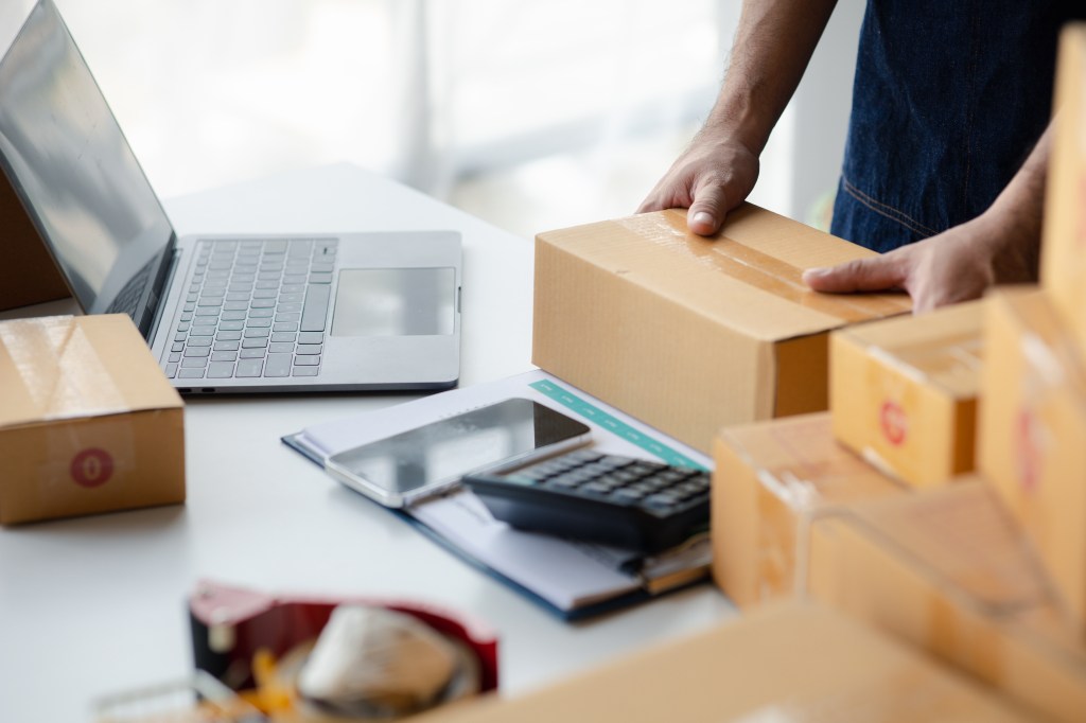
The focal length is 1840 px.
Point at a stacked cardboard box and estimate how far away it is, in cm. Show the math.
Location: (910, 393)
Edges: (901, 478), (916, 317)
Apparent span = √((916 - 901)² + (478 - 317)²) = 162 px
True span ≈ 8.8 cm
Depth = focal length · true span / apparent span = 1840 · 8.8 / 162 = 100.0 cm
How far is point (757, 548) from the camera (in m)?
1.016
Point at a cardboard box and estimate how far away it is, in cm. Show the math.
Location: (695, 318)
Edges: (536, 312), (907, 309)
Apparent span = √((907 - 536)² + (312 - 309)²) = 371 px
True span ≈ 24.7 cm
Depth = focal length · true span / apparent span = 1840 · 24.7 / 371 = 122.5 cm
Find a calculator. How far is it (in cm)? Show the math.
Location: (599, 498)
Edges: (465, 483), (708, 507)
Apparent span = √((708 - 465)² + (507 - 483)²) = 244 px
True span ≈ 14.3 cm
Depth = focal length · true span / apparent span = 1840 · 14.3 / 244 = 107.8 cm
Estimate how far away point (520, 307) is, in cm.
146.5
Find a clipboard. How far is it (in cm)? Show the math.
Location: (517, 549)
Edges: (285, 436), (703, 579)
Apparent span = √((703 - 285)² + (579 - 436)²) = 442 px
True span ≈ 26.3 cm
Depth = focal length · true span / apparent span = 1840 · 26.3 / 442 = 109.5 cm
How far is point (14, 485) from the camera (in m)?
1.127
